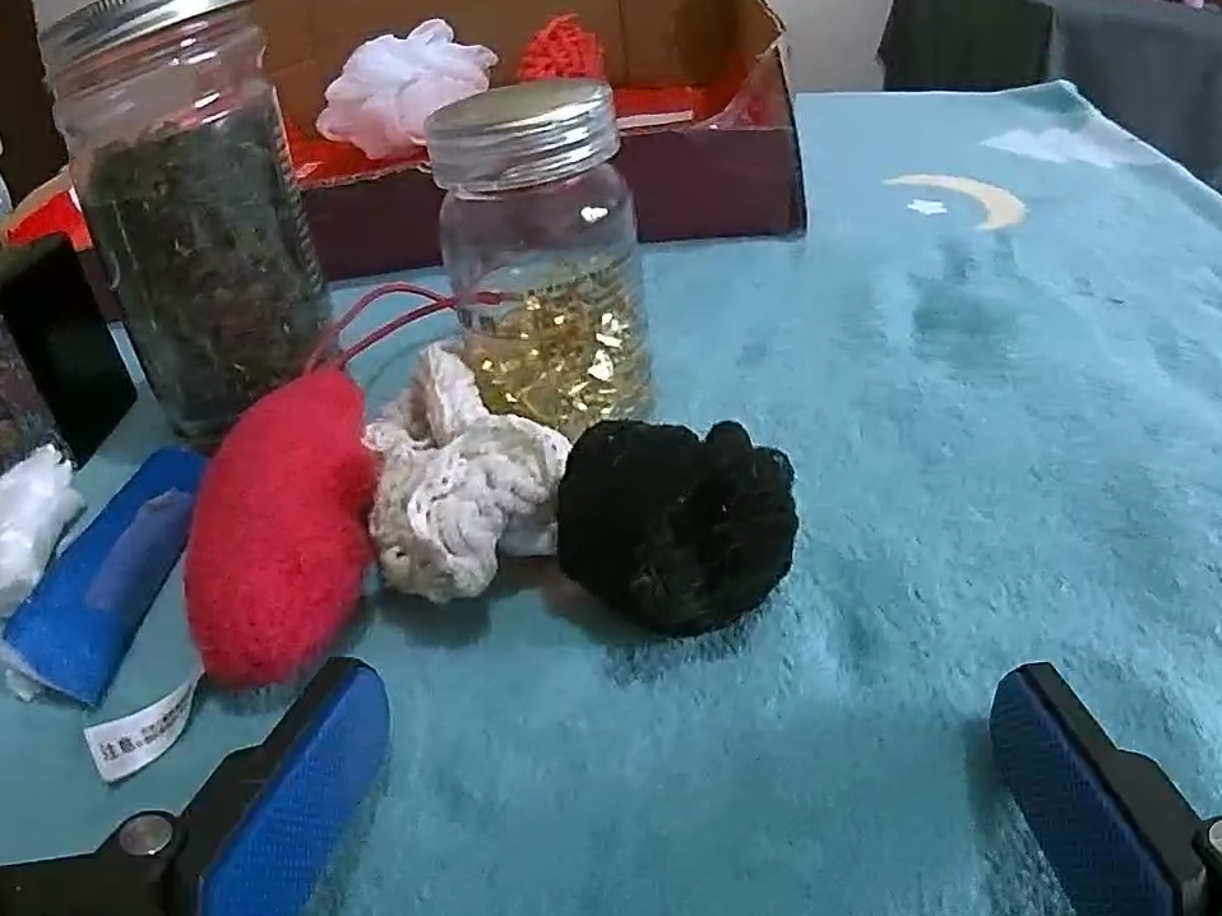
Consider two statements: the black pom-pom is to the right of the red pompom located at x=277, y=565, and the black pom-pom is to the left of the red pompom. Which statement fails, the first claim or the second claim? the second claim
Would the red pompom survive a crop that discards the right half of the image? yes
